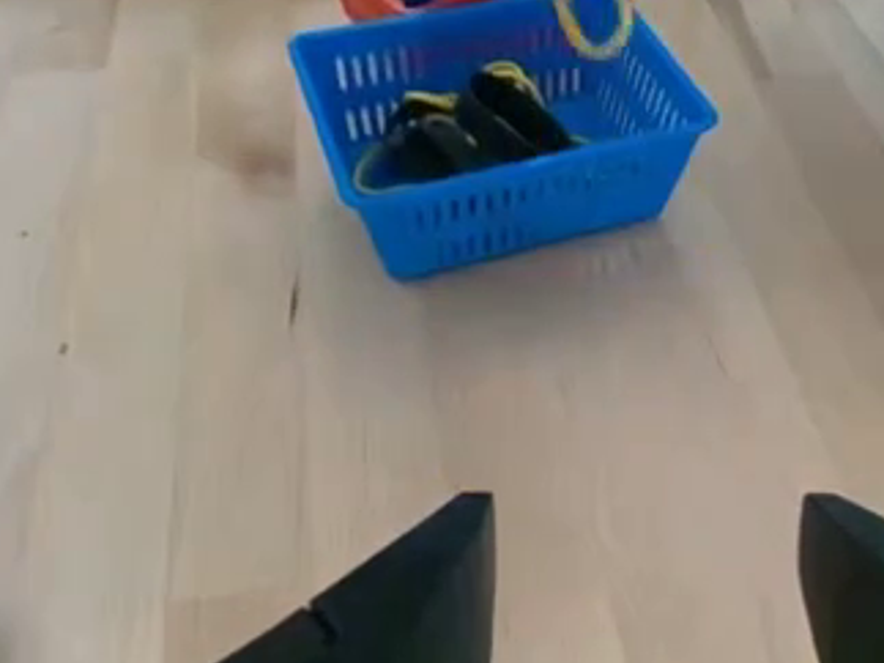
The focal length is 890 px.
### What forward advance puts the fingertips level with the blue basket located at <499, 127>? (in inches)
Around 11.4 inches to go.

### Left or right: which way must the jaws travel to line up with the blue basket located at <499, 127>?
Should be left.

